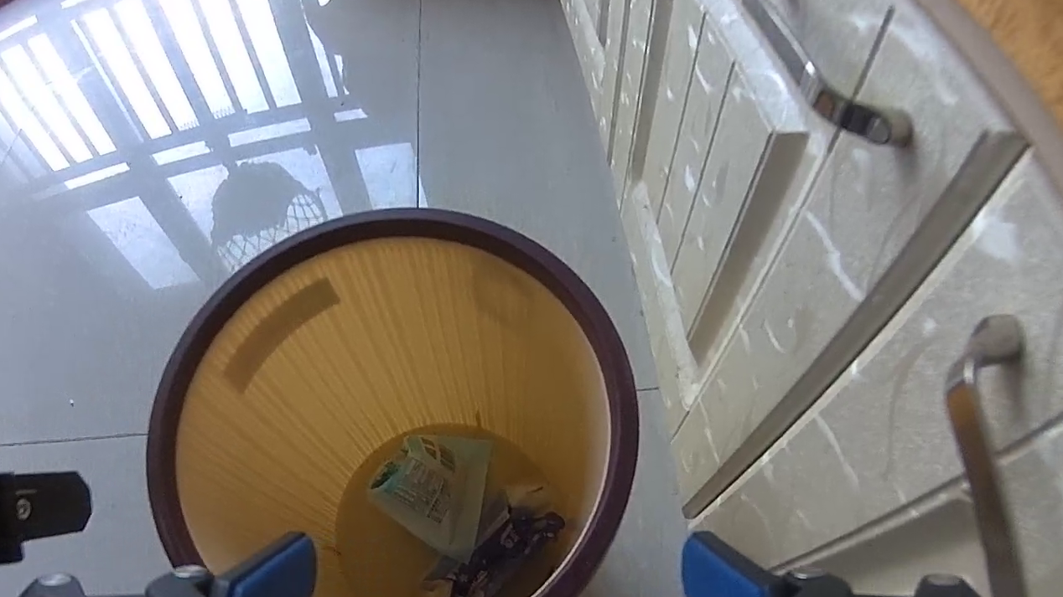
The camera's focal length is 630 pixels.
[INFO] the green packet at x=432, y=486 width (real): 94 millimetres
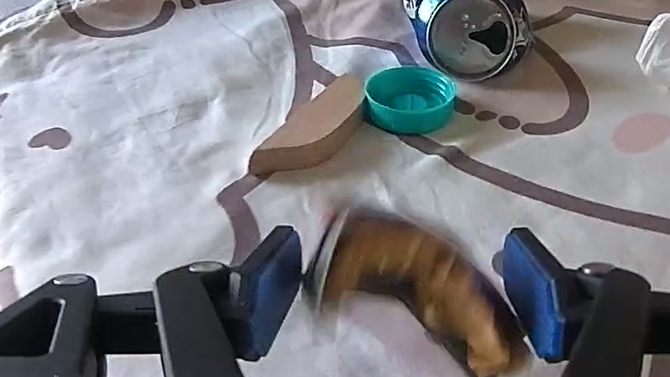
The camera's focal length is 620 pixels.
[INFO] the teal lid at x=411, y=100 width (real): 50 millimetres
